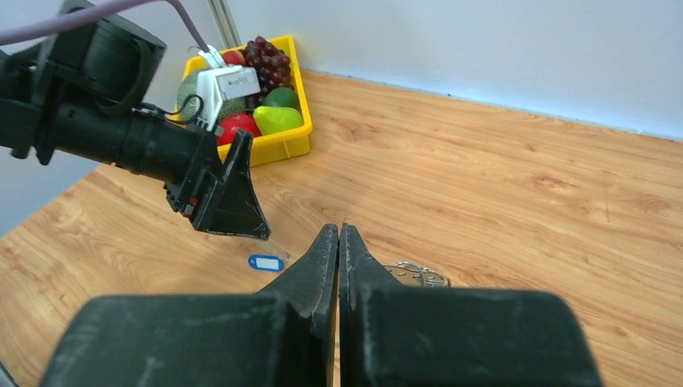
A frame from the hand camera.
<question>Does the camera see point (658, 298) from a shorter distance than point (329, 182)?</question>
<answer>Yep.</answer>
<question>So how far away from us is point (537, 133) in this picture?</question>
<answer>55.3cm.</answer>
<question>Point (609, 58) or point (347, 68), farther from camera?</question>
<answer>Point (347, 68).</answer>
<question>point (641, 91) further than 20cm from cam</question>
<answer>Yep.</answer>
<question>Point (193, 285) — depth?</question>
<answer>45.5cm.</answer>
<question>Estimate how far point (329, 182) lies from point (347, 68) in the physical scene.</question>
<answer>34.5cm.</answer>
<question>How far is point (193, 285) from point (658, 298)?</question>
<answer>53.7cm.</answer>
